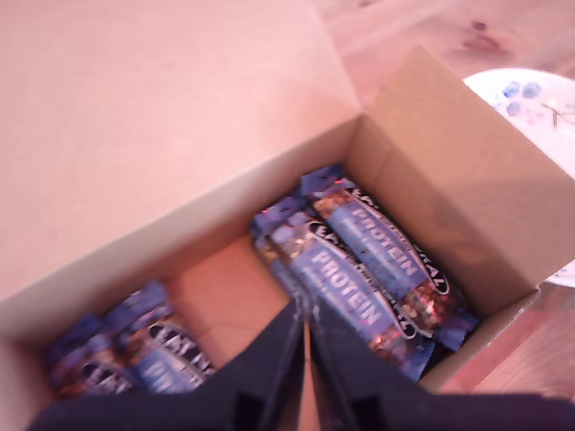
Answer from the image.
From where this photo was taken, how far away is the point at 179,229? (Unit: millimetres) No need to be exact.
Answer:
251
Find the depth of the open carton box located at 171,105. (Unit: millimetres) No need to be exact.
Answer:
233
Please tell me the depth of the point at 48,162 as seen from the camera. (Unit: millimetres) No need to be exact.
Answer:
211
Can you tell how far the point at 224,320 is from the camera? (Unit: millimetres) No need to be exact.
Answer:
288
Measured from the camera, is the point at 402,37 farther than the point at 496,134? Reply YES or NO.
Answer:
YES.
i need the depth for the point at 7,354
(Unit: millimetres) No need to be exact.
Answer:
221
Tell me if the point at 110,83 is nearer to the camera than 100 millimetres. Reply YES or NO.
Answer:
NO.
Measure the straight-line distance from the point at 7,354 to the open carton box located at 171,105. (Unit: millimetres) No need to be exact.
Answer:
152
